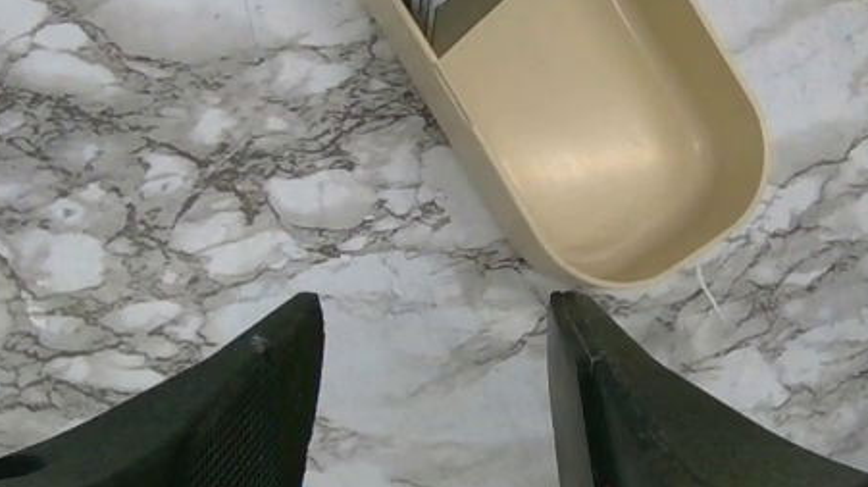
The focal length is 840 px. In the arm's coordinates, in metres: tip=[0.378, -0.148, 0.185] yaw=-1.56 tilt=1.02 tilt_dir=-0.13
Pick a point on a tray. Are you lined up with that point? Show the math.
Tray: at (589, 101)
Spot straight below the gripper: (347, 314)
Gap right in the picture ≈ 0.095 m
Gap up in the picture ≈ 0.086 m
Picture right, in the arm's axes = (cos(yaw), sin(yaw)) = (cos(-1.56), sin(-1.56)) = (0.011, -1.000)
Picture up, in the arm's axes = (-sin(yaw), cos(yaw)) = (1.000, 0.011)
Move = gap right * picture right + gap up * picture up = 0.095 * (0.011, -1.000) + 0.086 * (1.000, 0.011) = (0.087, -0.094) m
New position = tip + move = (0.378, -0.148) + (0.087, -0.094) = (0.465, -0.242) m
Length of the move = sqrt(0.087^2 + (-0.094)^2) = 0.128 m
Lined up (within 0.02 m)? 0.128 >= 0.02, so no
